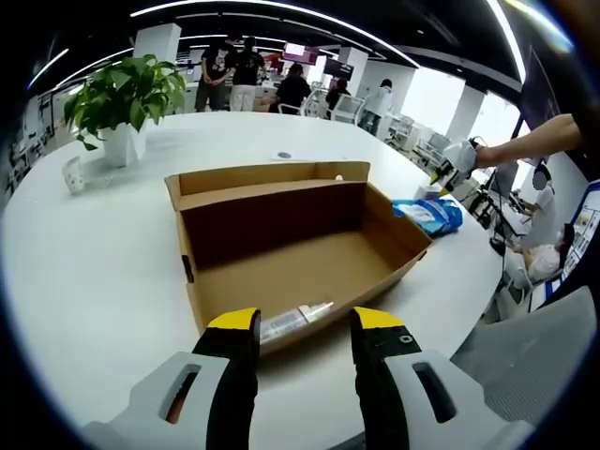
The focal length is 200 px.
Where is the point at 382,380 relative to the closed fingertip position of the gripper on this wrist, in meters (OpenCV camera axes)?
(0.029, 0.005, -0.074)

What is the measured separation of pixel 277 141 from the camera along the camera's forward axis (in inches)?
24.21

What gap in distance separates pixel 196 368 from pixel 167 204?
340 mm

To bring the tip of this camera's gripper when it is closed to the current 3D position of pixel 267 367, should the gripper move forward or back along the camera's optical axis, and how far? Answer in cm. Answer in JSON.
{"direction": "forward", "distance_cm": 4.0}

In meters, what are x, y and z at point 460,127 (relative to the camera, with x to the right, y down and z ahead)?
(3.629, -2.292, 3.223)

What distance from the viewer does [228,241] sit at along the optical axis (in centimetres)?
24.3

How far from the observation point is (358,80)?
520.3 centimetres

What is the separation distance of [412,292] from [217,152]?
555 millimetres

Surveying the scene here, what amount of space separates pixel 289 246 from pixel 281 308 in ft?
0.333

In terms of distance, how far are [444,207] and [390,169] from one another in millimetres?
297

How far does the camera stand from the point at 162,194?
312 millimetres

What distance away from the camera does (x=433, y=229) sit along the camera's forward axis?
14.10 inches

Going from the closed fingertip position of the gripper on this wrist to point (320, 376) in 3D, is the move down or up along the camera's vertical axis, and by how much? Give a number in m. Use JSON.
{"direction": "down", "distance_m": 0.114}

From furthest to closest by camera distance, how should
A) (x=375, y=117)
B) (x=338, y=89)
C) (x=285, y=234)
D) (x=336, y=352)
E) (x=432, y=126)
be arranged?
(x=432, y=126)
(x=375, y=117)
(x=338, y=89)
(x=285, y=234)
(x=336, y=352)

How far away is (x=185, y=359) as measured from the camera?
50 mm

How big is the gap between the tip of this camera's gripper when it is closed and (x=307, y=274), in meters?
0.141

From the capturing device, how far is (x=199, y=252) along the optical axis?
22.5 cm

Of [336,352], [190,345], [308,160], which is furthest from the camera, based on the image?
[308,160]

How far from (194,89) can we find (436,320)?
10.826 ft

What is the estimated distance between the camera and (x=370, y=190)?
1.032 feet

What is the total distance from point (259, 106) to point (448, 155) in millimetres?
2828

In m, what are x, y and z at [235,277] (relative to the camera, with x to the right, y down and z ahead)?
(-0.091, 0.068, 0.235)

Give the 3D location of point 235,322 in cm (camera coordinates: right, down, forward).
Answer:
(-3.5, 4.9, 8.5)

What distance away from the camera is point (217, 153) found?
47.3 cm

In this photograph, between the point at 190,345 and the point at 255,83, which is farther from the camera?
the point at 255,83

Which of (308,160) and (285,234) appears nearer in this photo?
(285,234)
